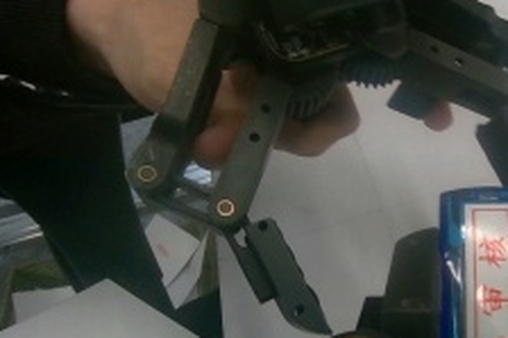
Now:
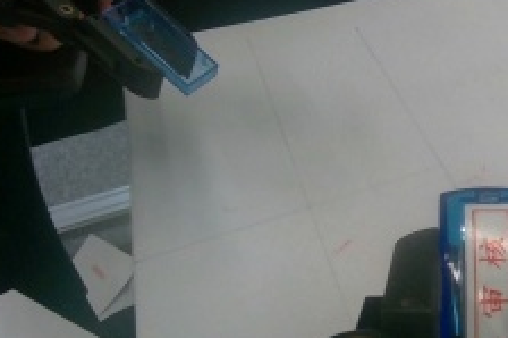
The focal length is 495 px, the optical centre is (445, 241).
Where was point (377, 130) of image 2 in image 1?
[447, 133]
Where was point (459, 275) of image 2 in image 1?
moved
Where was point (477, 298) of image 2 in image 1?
moved
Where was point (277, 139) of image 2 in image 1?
[349, 140]
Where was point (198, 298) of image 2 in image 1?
hidden
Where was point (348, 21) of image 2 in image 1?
hidden
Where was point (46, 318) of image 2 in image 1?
[136, 307]
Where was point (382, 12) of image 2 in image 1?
hidden
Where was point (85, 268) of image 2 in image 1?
[149, 248]
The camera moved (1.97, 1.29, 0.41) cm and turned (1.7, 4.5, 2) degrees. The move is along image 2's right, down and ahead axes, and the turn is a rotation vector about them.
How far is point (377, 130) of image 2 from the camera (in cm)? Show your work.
In image 1: (447, 133)
Lens distortion: small
Without the rotation = (447, 133) rotated by (-1.7, -4.5, -2) degrees = (405, 149)
Shift in x = 405 - 377 = 28 px
Pixels from centre = 405 - 445 = -40 px
Depth = (focal length · move right - pixels from centre · move ahead) / shift = (495 · 1.97 - (-40) · 0.41) / 28 = (975.15 - (-16.4)) / 28 = 991.55 / 28 = 35.4 cm
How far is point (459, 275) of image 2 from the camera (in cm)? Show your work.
In image 1: it moved, so can't triangulate
Estimated depth ≈ 8.8 cm
